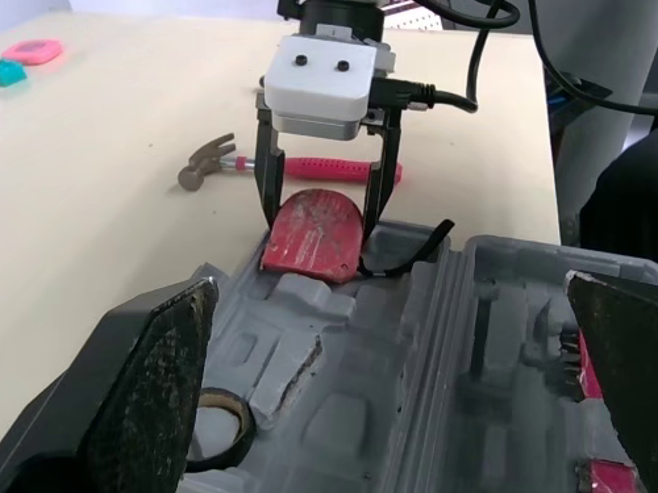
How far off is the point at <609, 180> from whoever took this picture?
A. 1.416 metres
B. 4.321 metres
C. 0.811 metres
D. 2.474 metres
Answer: C
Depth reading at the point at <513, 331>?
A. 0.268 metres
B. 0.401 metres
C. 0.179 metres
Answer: A
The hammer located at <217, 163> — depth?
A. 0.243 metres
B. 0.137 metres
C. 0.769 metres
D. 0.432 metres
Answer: D
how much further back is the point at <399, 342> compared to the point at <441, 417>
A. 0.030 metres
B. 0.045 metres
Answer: B
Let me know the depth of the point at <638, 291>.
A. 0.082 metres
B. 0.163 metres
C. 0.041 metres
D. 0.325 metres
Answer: A
